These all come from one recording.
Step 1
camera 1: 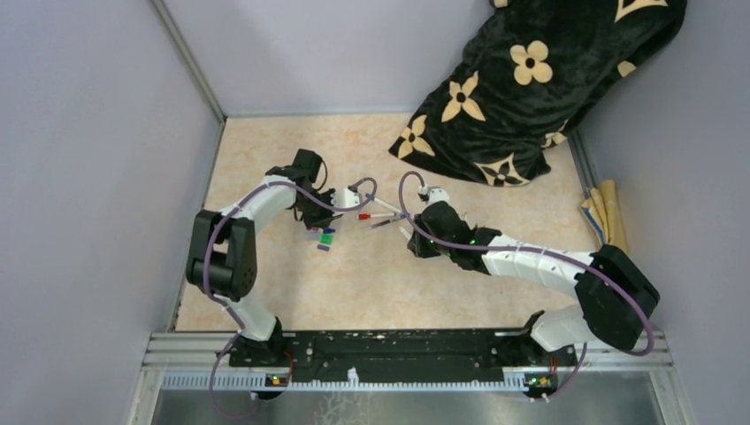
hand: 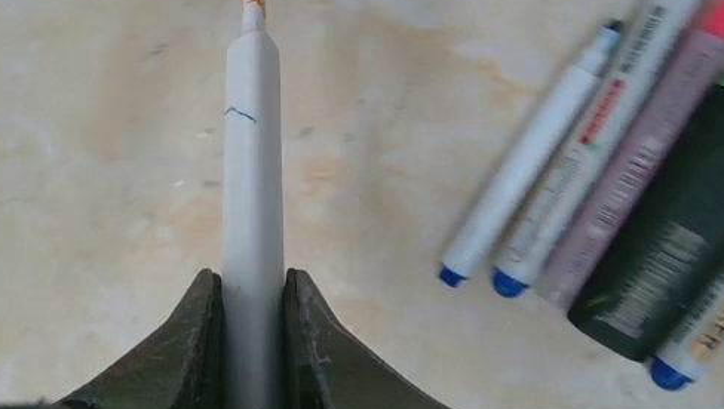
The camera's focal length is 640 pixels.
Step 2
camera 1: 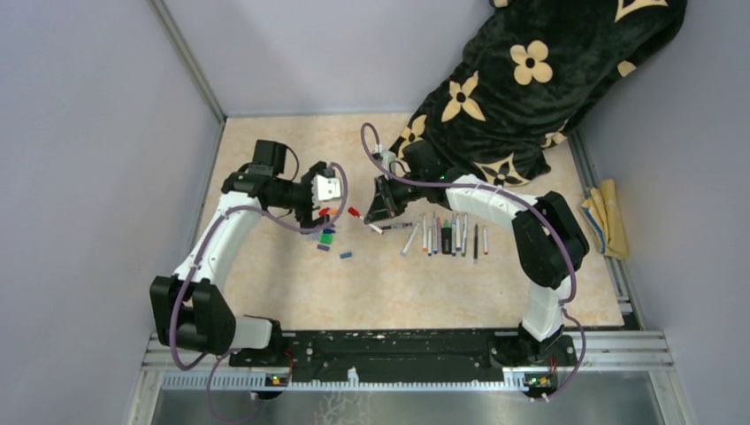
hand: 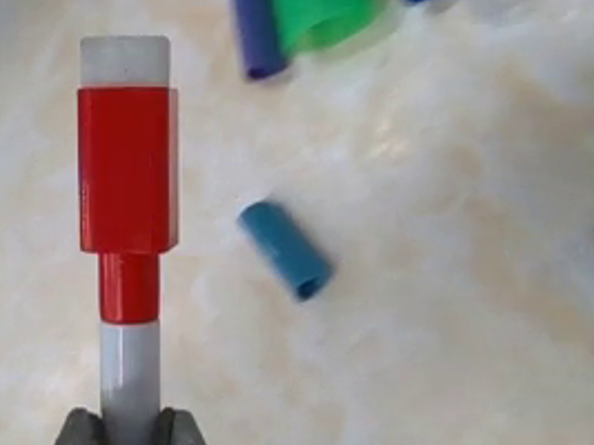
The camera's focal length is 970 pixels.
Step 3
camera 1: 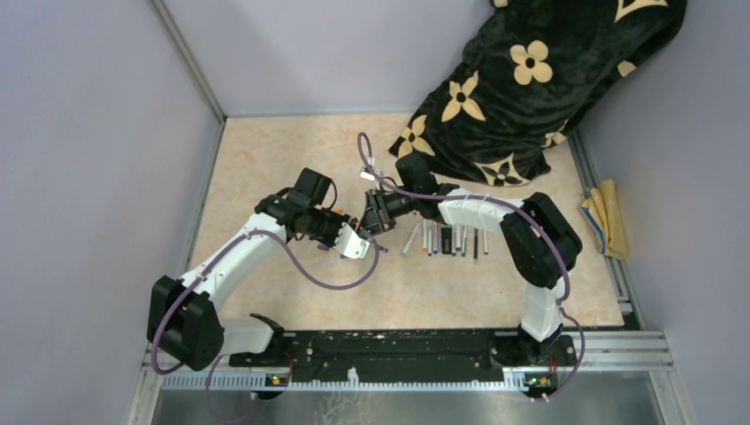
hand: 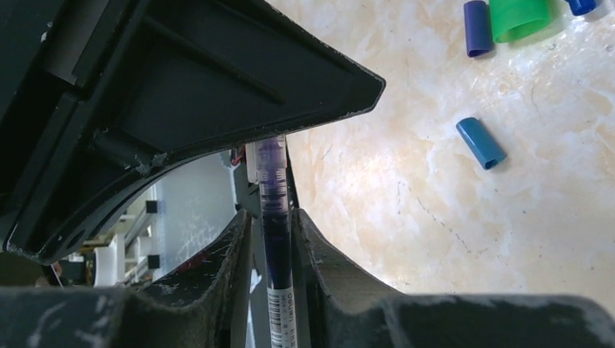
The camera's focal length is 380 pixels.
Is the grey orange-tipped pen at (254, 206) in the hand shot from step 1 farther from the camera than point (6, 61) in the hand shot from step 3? yes
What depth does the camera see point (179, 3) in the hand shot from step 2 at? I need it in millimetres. roughly 315 millimeters
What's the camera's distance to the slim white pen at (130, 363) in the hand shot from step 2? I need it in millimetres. roughly 136 millimeters
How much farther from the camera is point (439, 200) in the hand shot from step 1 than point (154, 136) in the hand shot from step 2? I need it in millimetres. 69 millimeters
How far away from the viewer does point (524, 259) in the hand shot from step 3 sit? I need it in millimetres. roughly 203 millimeters
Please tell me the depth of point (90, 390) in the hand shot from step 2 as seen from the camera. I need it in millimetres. roughly 327 millimeters
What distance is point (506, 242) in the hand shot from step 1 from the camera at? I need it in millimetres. roughly 201 millimeters
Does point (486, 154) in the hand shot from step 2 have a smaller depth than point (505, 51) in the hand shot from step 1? no
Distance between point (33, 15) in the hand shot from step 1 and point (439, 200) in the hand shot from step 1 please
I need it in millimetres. roughly 162 millimeters
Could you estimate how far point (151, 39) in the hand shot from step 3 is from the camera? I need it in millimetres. roughly 110 millimeters
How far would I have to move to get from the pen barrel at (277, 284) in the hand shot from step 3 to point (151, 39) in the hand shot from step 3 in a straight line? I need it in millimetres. roughly 92 millimeters
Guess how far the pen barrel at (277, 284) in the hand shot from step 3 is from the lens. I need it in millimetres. roughly 137 millimeters
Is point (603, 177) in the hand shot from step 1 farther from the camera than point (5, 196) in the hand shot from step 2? no
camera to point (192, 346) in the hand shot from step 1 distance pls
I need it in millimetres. roughly 94 millimeters
